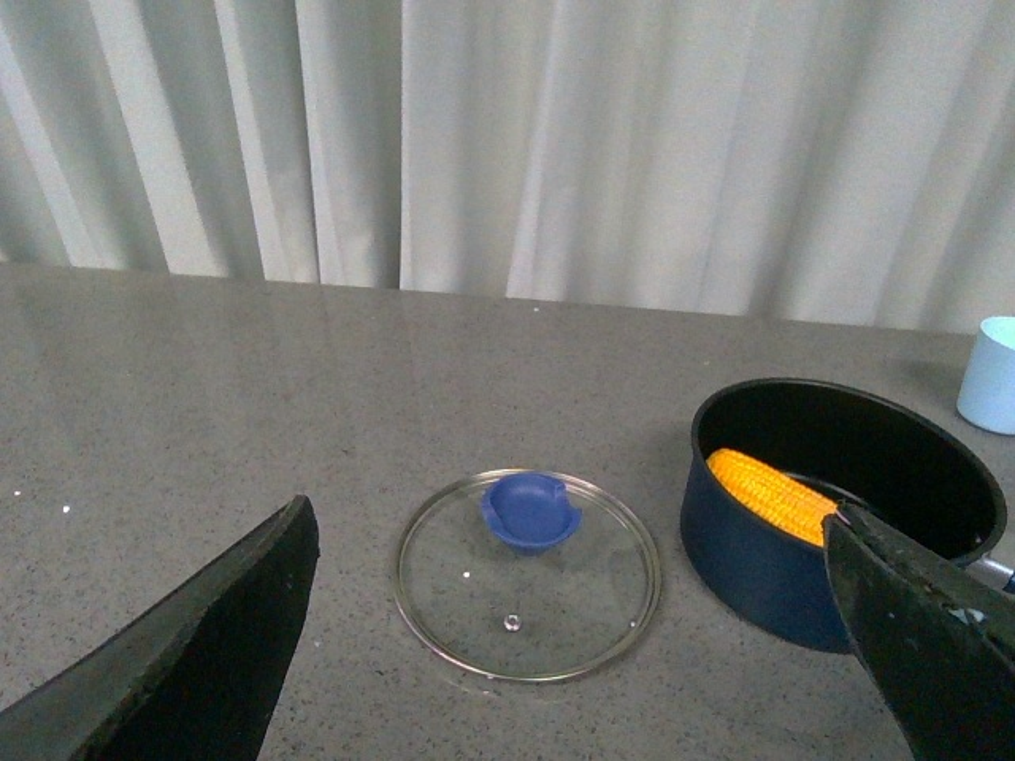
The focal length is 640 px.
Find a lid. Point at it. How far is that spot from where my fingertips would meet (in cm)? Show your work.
Where the fingertips would meet: at (561, 523), depth ~ 10.2 cm
Lid: at (505, 611), depth ~ 37.4 cm
Ahead = object depth - fingertip depth = 37.4 - 10.2 = 27.2 cm
Right of the fingertips ~ -0.9 cm
Down from the fingertips ~ 11.0 cm
Straight-line distance = sqrt(ahead**2 + right**2 + down**2) = sqrt(27.2**2 + (-0.9)**2 + 11.0**2) = 29.4 cm
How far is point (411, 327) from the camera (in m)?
0.69
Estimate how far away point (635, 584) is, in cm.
39.4
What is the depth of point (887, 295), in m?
0.70
